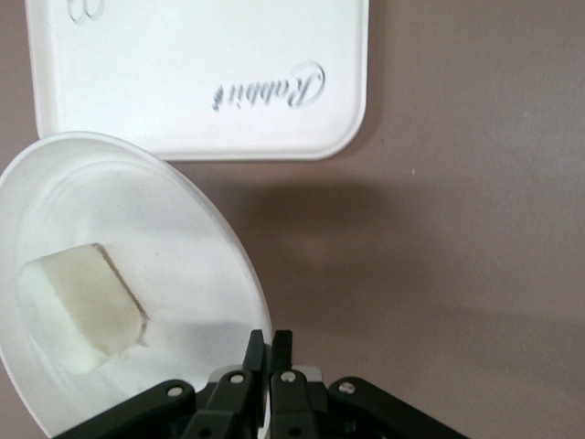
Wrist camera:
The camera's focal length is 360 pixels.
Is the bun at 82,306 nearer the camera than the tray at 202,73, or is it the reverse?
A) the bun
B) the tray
A
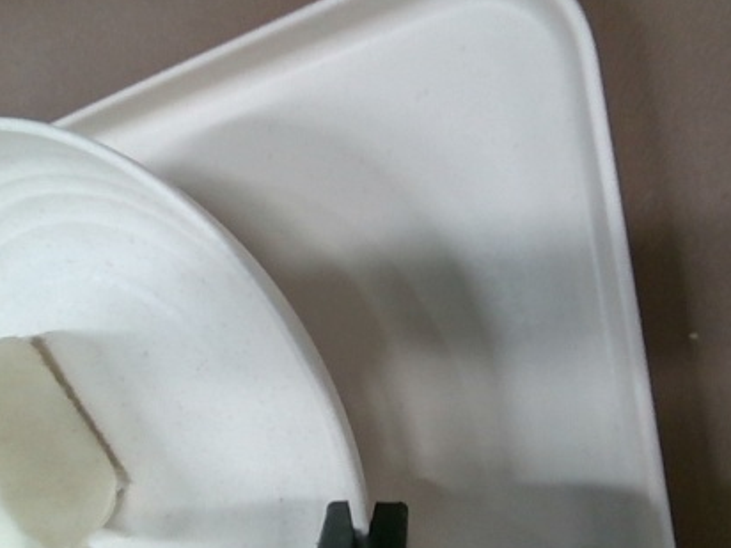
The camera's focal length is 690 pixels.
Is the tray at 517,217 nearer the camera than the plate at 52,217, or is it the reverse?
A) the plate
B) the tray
B
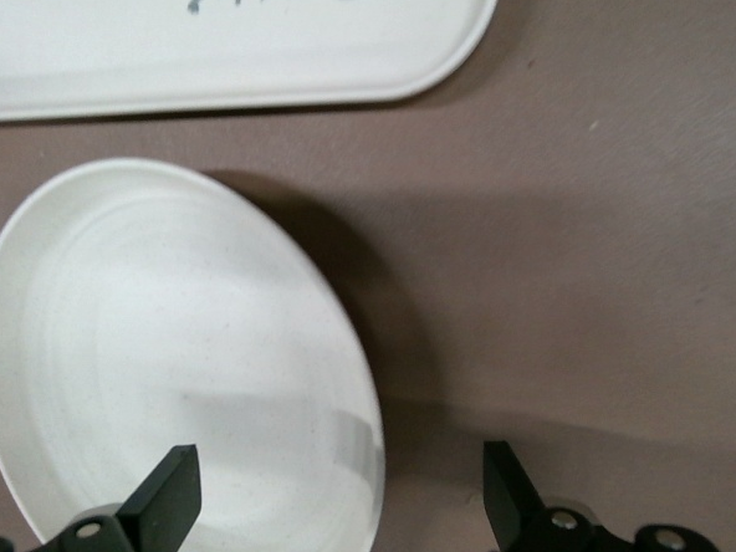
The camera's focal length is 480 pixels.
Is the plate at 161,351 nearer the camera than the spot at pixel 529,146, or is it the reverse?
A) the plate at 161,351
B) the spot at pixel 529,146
B
